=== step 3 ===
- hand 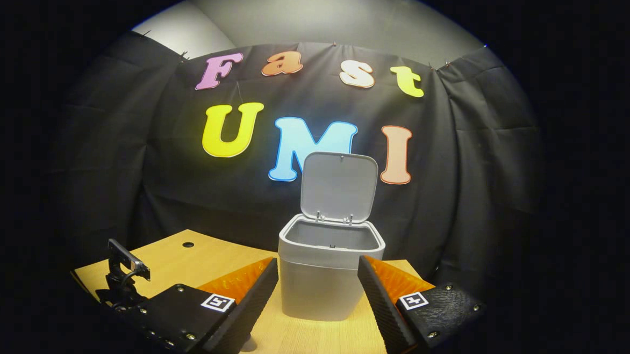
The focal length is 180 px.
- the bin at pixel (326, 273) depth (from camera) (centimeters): 25
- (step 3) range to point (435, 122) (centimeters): 68
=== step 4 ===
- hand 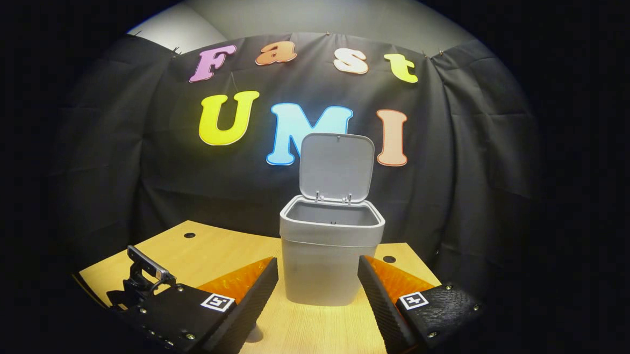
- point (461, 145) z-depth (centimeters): 61
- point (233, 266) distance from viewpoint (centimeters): 43
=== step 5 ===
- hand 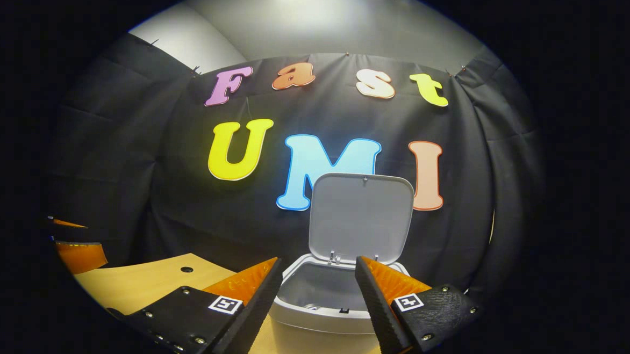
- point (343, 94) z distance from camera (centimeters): 64
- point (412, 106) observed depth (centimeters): 59
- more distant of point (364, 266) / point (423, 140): point (423, 140)
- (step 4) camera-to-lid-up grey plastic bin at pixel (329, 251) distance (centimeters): 28
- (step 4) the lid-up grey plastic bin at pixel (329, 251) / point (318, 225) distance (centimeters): 6
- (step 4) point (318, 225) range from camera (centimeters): 27
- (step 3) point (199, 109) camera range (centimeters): 64
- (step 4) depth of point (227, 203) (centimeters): 69
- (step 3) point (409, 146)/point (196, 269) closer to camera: point (196, 269)
